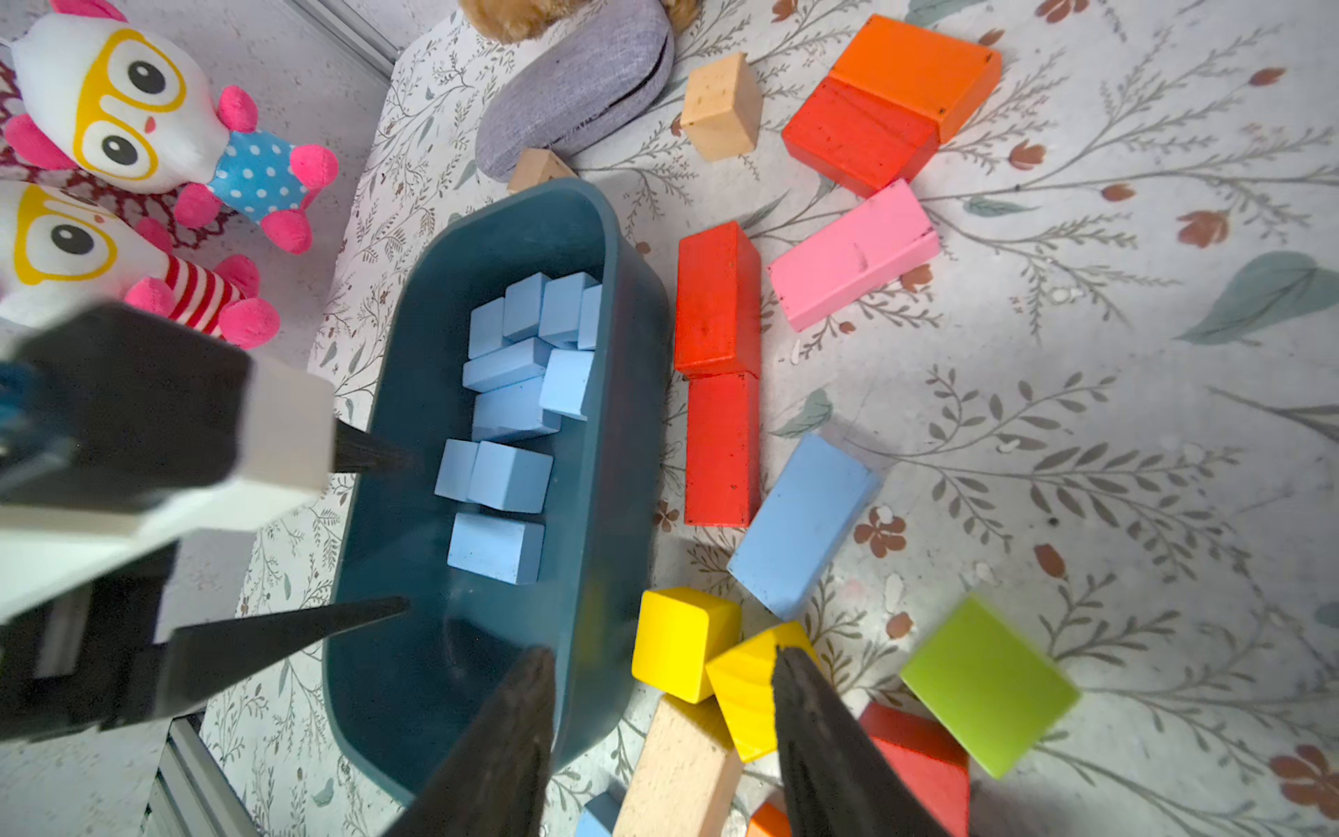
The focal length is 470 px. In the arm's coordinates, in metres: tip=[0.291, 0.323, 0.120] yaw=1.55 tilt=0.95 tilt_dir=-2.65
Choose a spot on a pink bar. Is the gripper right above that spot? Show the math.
Pink bar: pixel (852, 252)
Spot straight below the gripper: (821, 634)
Gap right in the picture ≈ 0.031 m
Gap up in the picture ≈ 0.133 m
Picture right, in the arm's axes = (cos(yaw), sin(yaw)) = (cos(1.55), sin(1.55)) = (0.021, 1.000)
Picture up, in the arm's axes = (-sin(yaw), cos(yaw)) = (-1.000, 0.021)
Move = gap right × picture right + gap up × picture up = 0.031 × (0.021, 1.000) + 0.133 × (-1.000, 0.021) = (-0.132, 0.034) m
Goal = tip + move = (0.291, 0.323) + (-0.132, 0.034) = (0.159, 0.357) m
Length of the move = √((-0.132)² + 0.034²) = 0.136 m
Lined up (within 0.02 m)? 0.136 ≥ 0.02, so no
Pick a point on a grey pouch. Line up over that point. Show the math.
Grey pouch: pixel (580, 78)
Spot straight below the gripper: (821, 634)
Gap right in the picture ≈ -0.097 m
Gap up in the picture ≈ 0.276 m
Picture right, in the arm's axes = (cos(yaw), sin(yaw)) = (cos(1.55), sin(1.55)) = (0.021, 1.000)
Picture up, in the arm's axes = (-sin(yaw), cos(yaw)) = (-1.000, 0.021)
Move = gap right × picture right + gap up × picture up = -0.097 × (0.021, 1.000) + 0.276 × (-1.000, 0.021) = (-0.278, -0.091) m
Goal = tip + move = (0.291, 0.323) + (-0.278, -0.091) = (0.013, 0.232) m
Length of the move = √((-0.278)² + (-0.091)²) = 0.293 m
Lined up before the move (within 0.02 m)? 0.293 ≥ 0.02, so no
